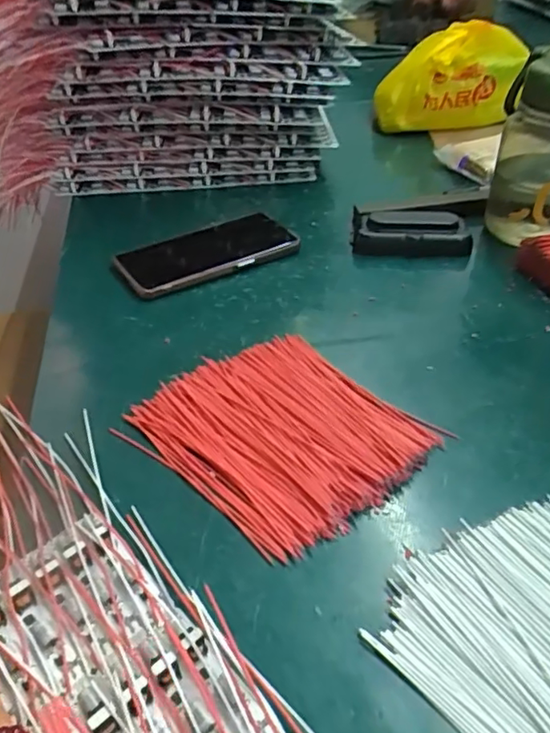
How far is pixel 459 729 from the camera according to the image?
24.3 cm

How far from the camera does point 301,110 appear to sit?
2.057ft

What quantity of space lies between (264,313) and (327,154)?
10.63 inches

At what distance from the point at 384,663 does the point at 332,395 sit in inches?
6.59

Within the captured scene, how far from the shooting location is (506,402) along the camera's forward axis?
0.40 metres

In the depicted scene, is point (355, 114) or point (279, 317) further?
point (355, 114)

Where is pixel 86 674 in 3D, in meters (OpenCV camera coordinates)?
(-0.084, 0.136, 0.259)

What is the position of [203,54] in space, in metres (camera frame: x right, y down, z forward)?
(-0.072, -0.315, 0.596)

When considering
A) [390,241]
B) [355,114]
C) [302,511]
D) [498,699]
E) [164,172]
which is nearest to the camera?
[498,699]

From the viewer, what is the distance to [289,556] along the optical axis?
1.006 ft

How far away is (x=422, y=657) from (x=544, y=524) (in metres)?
0.10

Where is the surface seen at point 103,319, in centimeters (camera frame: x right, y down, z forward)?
(-13.9, -3.8, 47.7)

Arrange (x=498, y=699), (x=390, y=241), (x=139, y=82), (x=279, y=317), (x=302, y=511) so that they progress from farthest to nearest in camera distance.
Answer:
(x=139, y=82)
(x=390, y=241)
(x=279, y=317)
(x=302, y=511)
(x=498, y=699)

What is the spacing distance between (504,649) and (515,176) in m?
0.44

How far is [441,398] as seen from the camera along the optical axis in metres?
0.41

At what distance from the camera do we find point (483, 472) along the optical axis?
1.155ft

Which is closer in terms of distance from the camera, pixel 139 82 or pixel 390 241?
pixel 390 241

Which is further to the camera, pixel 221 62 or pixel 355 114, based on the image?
pixel 355 114

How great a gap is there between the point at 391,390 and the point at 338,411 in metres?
0.06

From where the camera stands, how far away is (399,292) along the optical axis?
498mm

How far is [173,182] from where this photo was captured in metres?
0.67

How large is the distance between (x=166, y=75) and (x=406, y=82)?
0.31 m

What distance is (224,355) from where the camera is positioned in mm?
422
